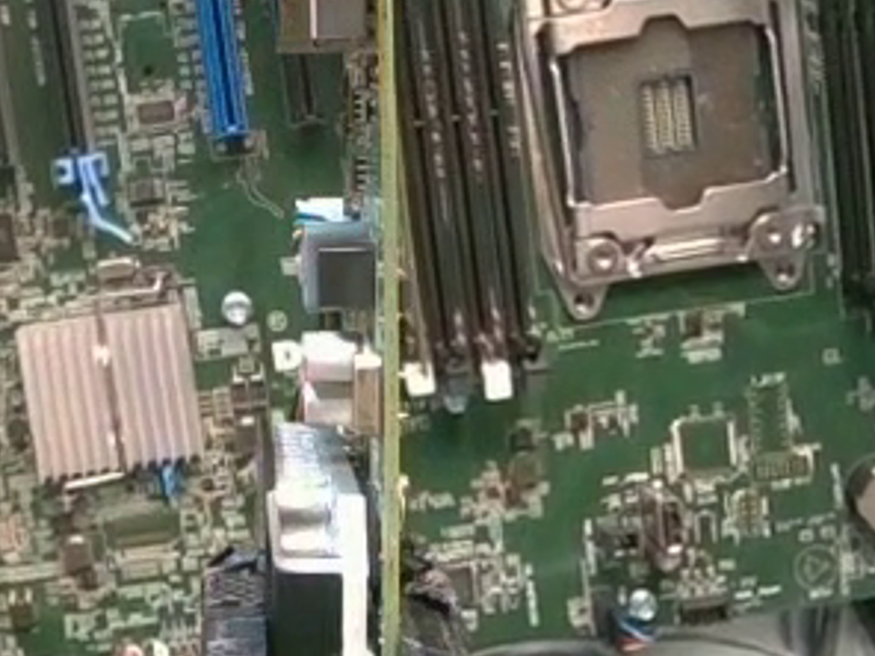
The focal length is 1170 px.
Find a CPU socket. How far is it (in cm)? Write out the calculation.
Pixel: (663, 60)
Edge pixels: (529, 129), (802, 97)
Span in the image = √((802 - 529)² + (129 - 97)²) = 275 px
True span ≈ 7.5 cm
Depth = focal length × true span / span in the image = 1170 × 7.5 / 275 = 31.9 cm
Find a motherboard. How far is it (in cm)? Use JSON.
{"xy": [702, 382], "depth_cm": 31.9}
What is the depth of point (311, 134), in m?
0.309
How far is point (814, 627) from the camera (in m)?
0.339
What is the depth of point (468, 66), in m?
0.305
